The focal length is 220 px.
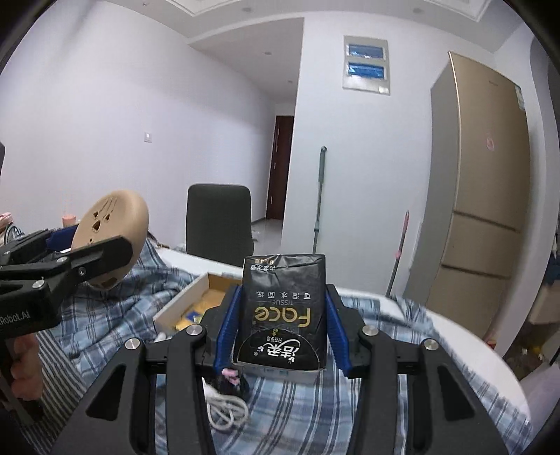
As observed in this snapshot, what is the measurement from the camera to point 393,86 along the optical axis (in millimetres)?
1037

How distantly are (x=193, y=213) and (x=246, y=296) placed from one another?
1108mm

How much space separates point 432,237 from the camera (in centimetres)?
95.5

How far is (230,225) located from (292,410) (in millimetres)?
1057

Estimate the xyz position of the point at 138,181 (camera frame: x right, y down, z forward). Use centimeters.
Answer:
(-123.9, -46.4, 157.1)

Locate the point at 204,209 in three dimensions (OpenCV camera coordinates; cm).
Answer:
(-39.7, -13.0, 110.3)

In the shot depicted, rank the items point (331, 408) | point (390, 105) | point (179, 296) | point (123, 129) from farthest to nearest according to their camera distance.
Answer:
point (123, 129) > point (390, 105) > point (179, 296) > point (331, 408)

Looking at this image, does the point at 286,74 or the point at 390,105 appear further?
the point at 286,74

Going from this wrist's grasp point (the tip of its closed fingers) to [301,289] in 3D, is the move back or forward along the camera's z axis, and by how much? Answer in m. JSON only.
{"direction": "back", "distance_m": 0.019}

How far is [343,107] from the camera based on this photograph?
1.21 meters

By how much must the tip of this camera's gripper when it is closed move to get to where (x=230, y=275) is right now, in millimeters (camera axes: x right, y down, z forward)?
(-116, 66, 376)

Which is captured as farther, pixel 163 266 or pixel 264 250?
pixel 264 250

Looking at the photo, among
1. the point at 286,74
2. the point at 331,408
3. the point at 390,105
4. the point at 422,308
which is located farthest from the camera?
the point at 286,74

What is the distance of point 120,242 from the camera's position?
0.343ft

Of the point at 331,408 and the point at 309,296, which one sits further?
the point at 331,408

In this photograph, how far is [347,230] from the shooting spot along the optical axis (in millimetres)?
1380

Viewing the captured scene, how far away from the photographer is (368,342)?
0.07 m

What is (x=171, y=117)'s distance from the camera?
170.9 cm

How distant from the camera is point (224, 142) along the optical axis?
266.1cm

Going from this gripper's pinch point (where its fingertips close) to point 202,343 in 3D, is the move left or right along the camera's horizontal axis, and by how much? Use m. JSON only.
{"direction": "left", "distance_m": 0.031}

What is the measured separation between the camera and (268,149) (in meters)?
3.99

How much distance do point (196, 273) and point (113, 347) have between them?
0.31 m

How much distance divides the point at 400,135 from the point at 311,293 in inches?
56.15

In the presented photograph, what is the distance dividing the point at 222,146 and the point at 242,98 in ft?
2.88

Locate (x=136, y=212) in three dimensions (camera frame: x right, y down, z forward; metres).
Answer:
(-0.097, -0.015, 0.124)

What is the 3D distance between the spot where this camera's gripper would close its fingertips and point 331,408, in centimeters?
19.6

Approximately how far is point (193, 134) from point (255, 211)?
2.11 meters
